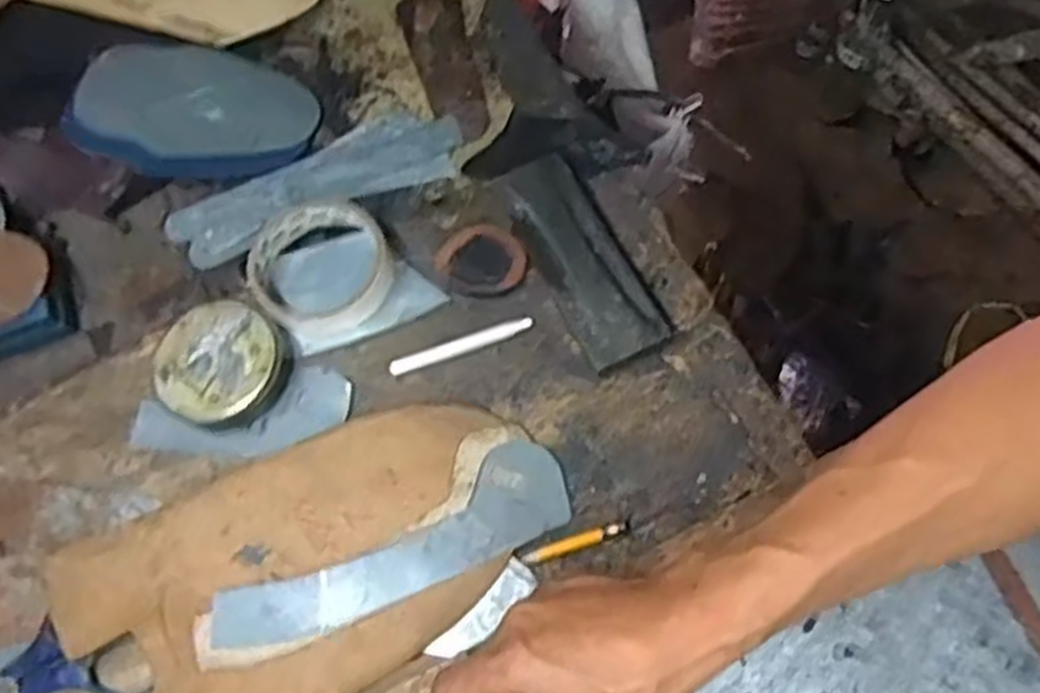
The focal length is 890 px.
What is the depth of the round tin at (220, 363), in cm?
54.2
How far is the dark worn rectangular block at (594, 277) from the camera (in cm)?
56.4
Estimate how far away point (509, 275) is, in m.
0.567
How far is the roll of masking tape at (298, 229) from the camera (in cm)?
56.6
